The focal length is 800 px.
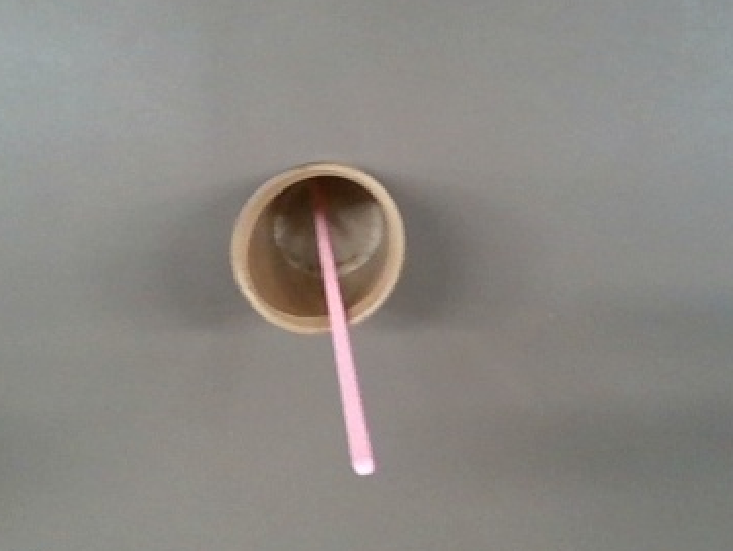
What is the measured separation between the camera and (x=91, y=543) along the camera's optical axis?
53.2 centimetres

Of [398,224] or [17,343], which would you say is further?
[17,343]

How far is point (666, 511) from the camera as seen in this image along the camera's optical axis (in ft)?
1.741

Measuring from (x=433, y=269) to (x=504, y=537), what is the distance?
0.623 feet

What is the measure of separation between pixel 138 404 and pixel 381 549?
0.191 m

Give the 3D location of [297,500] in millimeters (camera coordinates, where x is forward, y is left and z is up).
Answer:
(527, 46, -151)

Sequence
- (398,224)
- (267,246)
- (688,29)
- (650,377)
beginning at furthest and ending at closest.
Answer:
(650,377)
(688,29)
(267,246)
(398,224)

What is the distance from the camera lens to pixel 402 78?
48.3cm

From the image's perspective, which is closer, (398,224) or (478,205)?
(398,224)

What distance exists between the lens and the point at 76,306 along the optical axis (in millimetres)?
504

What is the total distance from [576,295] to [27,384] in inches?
14.20

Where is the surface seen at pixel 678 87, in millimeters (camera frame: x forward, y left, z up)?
(485, -188, 114)

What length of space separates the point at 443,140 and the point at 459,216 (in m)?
0.048

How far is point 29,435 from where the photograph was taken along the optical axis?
51.8 cm

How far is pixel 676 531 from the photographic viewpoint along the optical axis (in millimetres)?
533

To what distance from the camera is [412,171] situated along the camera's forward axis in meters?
0.492

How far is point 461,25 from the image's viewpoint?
1.568ft

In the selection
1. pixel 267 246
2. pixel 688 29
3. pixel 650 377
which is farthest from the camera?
pixel 650 377

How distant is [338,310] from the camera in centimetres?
36.5

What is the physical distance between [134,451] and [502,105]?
1.069 ft

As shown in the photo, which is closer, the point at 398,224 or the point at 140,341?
the point at 398,224

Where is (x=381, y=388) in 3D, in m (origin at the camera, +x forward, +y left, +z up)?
(0.514, -0.010, -0.073)

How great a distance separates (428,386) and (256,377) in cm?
11.2
